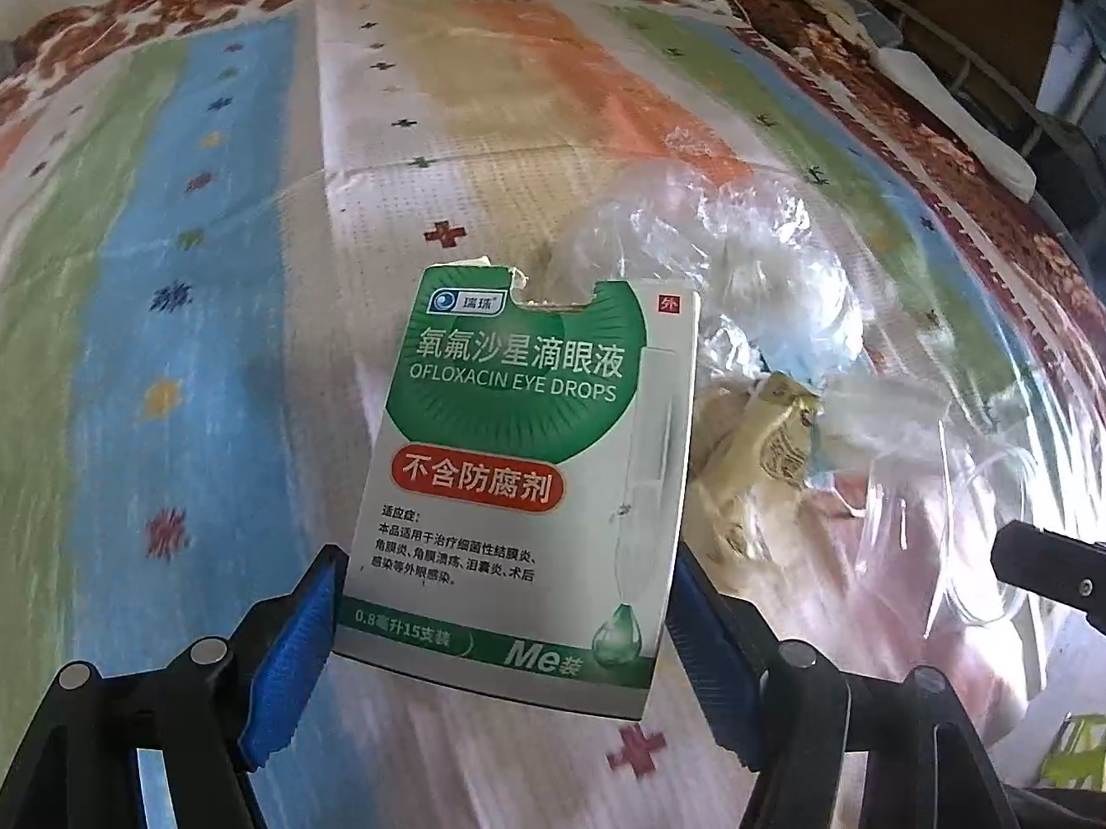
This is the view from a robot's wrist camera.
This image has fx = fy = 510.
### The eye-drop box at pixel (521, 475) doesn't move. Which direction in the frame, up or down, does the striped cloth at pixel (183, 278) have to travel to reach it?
down

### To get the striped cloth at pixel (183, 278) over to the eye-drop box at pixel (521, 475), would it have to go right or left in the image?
right

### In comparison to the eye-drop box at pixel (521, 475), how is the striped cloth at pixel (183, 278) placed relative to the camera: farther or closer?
farther

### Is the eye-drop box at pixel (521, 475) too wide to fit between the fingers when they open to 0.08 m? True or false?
false

